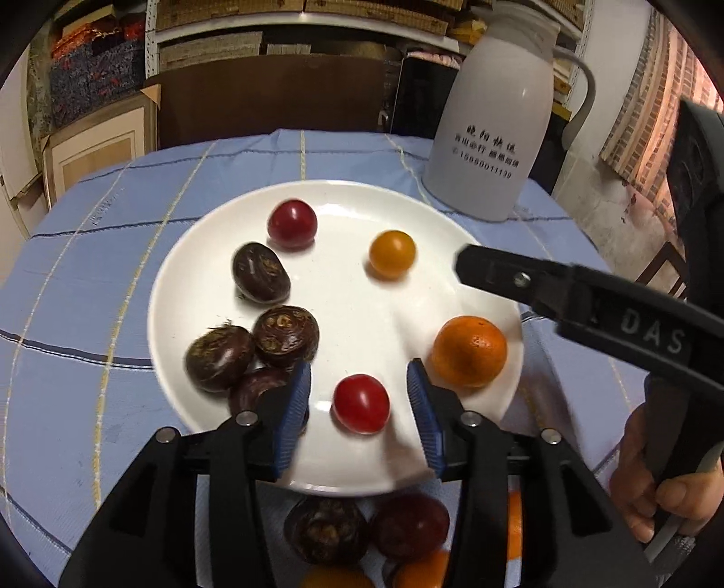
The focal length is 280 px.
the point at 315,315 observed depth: 190 millimetres
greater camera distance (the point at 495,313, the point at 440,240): the point at 440,240
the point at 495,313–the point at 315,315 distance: 133 millimetres
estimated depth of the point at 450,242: 238 millimetres
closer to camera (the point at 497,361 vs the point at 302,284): the point at 497,361
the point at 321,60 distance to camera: 693 millimetres
